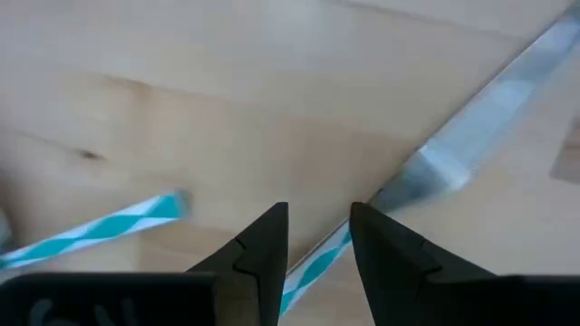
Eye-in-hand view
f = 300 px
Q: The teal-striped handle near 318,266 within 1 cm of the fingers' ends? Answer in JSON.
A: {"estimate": false}
